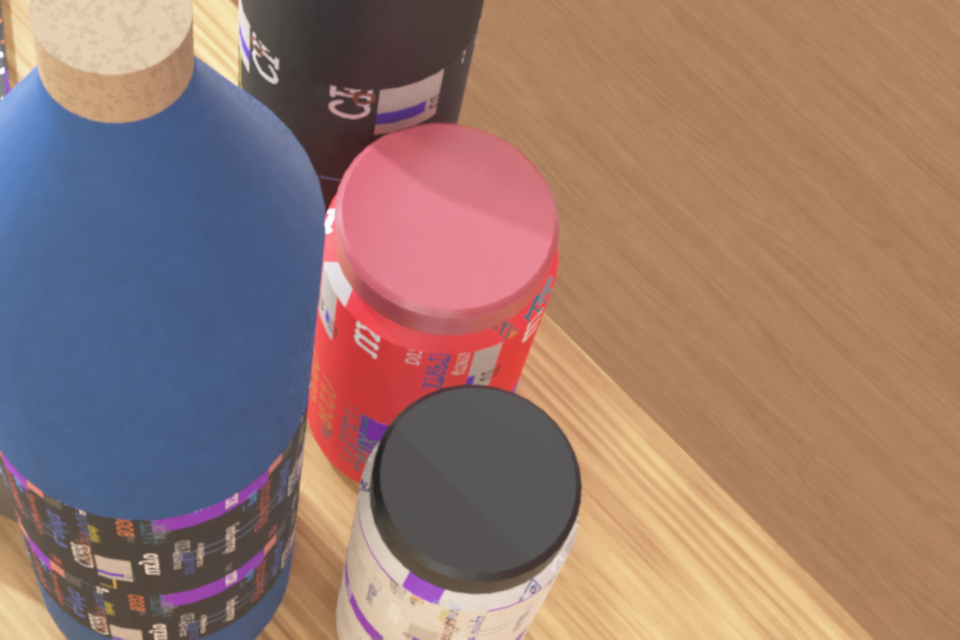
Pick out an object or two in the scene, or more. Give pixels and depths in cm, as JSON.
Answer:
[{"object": "jar", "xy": [460, 520], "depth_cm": 45.9}]

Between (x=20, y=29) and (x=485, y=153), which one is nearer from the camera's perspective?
(x=485, y=153)

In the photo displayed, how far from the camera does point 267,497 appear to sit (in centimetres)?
45.9

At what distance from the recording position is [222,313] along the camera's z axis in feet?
1.173

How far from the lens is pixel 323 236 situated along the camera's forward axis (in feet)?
1.259

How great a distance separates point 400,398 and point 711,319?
1.227m

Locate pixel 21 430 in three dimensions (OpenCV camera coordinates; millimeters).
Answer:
(-109, 26, 396)

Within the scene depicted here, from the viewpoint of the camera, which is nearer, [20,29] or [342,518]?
[342,518]

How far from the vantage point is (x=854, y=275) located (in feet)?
5.818

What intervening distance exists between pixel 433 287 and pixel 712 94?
1.419 meters

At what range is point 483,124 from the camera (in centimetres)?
179.7

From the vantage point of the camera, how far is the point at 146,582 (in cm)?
47.4

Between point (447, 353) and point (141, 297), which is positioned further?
point (447, 353)

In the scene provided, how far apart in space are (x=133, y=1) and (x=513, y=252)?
0.200 meters

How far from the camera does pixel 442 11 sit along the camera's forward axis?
48.1 cm

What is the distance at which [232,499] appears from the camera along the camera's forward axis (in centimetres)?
43.8

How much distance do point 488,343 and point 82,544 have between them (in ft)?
0.431

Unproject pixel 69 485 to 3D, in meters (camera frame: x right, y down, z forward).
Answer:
(-0.102, 0.041, 0.414)
